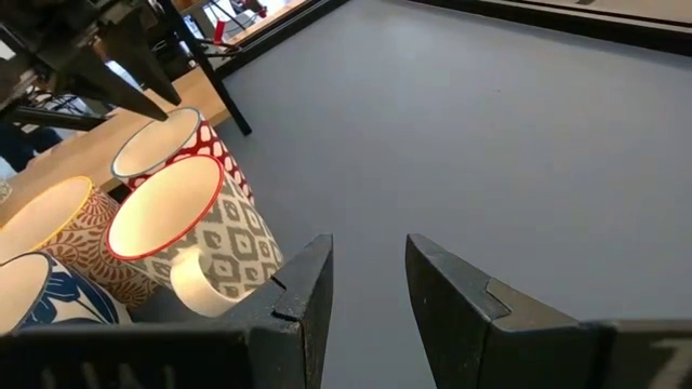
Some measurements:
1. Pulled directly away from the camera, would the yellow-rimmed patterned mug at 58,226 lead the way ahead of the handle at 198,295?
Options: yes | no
yes
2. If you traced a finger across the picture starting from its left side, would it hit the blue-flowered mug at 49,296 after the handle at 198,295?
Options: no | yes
no
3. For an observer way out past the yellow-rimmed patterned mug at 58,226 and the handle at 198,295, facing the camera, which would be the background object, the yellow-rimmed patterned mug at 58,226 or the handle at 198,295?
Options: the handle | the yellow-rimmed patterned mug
the handle
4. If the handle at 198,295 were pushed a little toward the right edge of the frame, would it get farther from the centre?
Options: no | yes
no
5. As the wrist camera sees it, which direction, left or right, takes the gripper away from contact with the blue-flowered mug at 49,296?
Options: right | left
right
